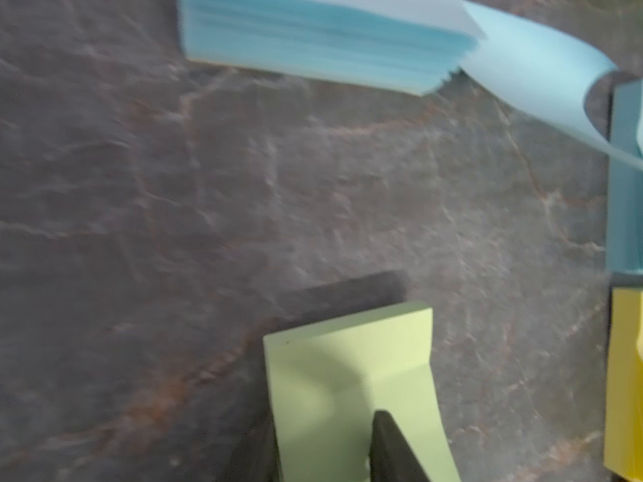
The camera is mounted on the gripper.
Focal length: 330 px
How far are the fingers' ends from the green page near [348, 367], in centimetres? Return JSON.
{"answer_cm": 2.0}
